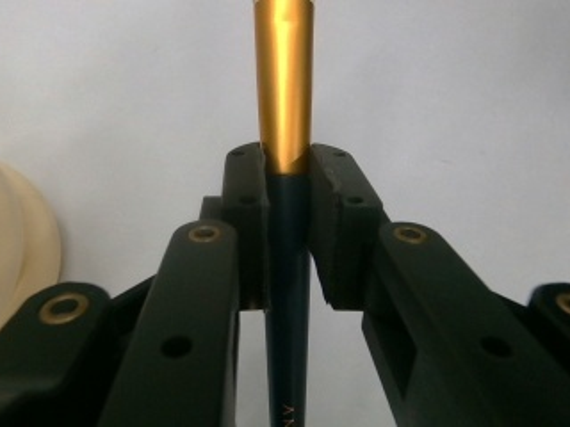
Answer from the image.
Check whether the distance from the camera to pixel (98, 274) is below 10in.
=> Yes
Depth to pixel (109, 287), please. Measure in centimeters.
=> It's about 18.2cm away.
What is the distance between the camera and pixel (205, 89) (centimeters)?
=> I'd estimate 21.6cm.
